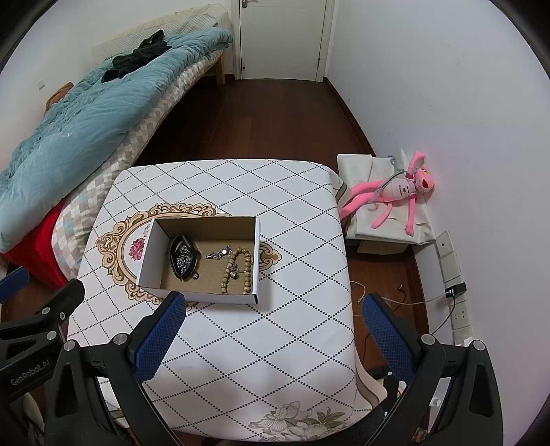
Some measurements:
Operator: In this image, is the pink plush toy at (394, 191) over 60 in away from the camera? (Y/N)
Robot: N
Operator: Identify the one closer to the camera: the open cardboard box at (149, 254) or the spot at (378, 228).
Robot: The open cardboard box at (149, 254)
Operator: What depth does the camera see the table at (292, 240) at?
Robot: 14.9 in
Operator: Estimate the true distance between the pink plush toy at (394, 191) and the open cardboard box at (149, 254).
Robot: 31.3 in
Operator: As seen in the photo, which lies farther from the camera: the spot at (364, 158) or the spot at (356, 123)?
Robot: The spot at (356, 123)
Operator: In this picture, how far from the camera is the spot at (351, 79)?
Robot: 47.5 in
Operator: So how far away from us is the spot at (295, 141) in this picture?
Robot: 48.4 in
